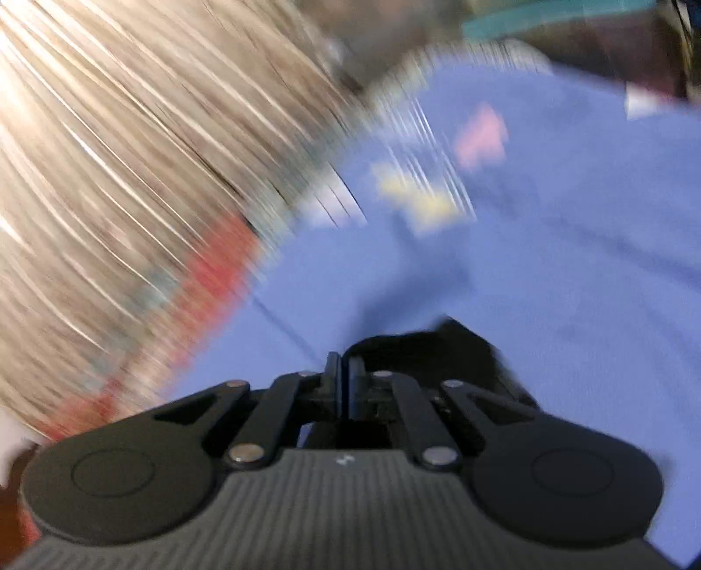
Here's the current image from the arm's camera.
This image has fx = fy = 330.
<question>From where the camera is, is the spot at 419,324 the more distant one compared to the beige curtain near 109,153? Reply YES or NO.</question>
<answer>NO</answer>
<question>From where the camera is, is the blue sheet near 569,241 the more distant one compared to the spot at 158,200? Reply YES or NO.</question>
<answer>NO</answer>
<question>From where the camera is, is the spot at 408,74 the more distant one compared to the spot at 298,343? Reply YES or NO.</question>
<answer>YES</answer>
<question>From where the camera is, is the spot at 405,253 the more distant one compared to the spot at 76,343? Reply YES or NO.</question>
<answer>NO</answer>
<question>The blue sheet near 569,241 to the spot at 298,343, how far in m? Tell me briefly.</question>
<answer>Approximately 0.255 m.</answer>
<question>Report the depth value at the spot at 589,125. (in m) Tell me briefly.</question>
<answer>0.227 m or so.</answer>
<question>Let me check the distance from the beige curtain near 109,153 to the spot at 419,324. (in m) Tell me briefly.</question>
<answer>approx 0.992 m</answer>
<question>how far apart the spot at 408,74 and the spot at 589,125
(in m) Tell me briefly.</question>
<answer>Around 0.284 m, point to point.</answer>
